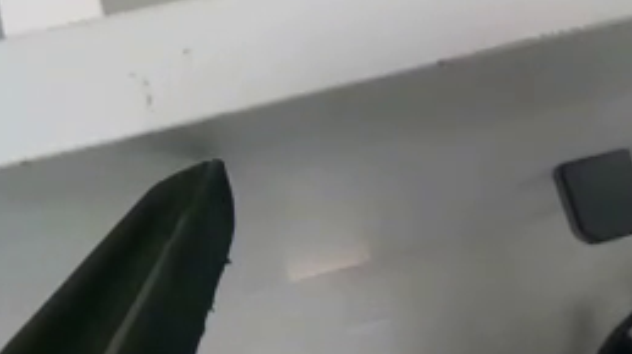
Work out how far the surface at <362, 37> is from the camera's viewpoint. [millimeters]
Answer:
115 mm.
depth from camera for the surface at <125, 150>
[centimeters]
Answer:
It's about 12.3 cm away.
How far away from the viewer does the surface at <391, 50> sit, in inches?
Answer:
Looks like 4.5 in.
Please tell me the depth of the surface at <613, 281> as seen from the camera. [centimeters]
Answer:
Estimated at 28.4 cm.
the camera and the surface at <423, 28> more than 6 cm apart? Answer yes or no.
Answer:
Yes.
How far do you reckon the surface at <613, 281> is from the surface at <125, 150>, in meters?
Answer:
approx 0.216 m
